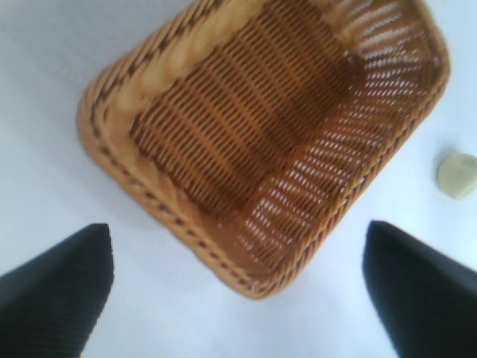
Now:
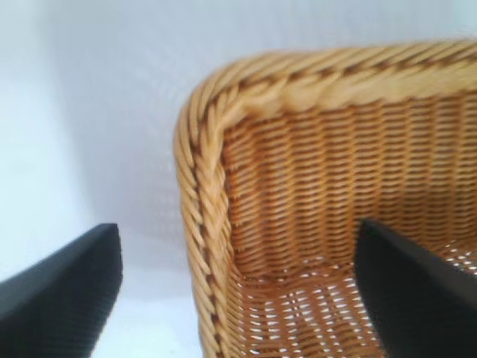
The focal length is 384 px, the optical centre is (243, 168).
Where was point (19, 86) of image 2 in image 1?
out of view
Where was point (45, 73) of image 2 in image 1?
out of view
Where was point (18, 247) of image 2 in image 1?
out of view
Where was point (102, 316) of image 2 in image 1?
on the gripper
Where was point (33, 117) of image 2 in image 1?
out of view
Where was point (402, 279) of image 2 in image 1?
on the gripper
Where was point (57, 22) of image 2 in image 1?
out of view
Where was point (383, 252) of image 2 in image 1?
on the gripper
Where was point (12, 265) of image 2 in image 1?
out of view
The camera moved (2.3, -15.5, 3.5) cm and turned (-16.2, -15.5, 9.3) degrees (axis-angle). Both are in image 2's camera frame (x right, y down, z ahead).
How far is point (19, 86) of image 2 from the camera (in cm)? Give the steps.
Match in image 1: out of view, so can't triangulate
Depth by eye ≈ 22.4 cm
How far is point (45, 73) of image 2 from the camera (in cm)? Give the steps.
Match in image 1: out of view, so can't triangulate
Depth by eye ≈ 22.5 cm
